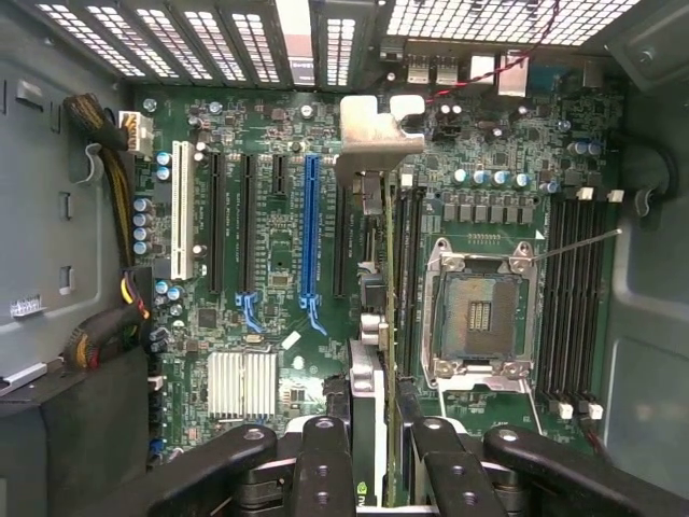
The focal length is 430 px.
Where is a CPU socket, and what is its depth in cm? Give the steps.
Pixel: (473, 311)
Edges: (476, 384), (481, 255)
Span in pixels = sqrt((481 - 476)^2 + (384 - 255)^2) = 129 px
Physical span ≈ 8.6 cm
Depth = focal length * physical span / span in pixels = 430 * 8.6 / 129 = 28.7 cm
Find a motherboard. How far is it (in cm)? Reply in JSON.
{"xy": [269, 269], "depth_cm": 28.0}
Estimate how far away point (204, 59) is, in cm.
22.8
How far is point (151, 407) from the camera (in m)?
0.281
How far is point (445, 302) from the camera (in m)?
0.283
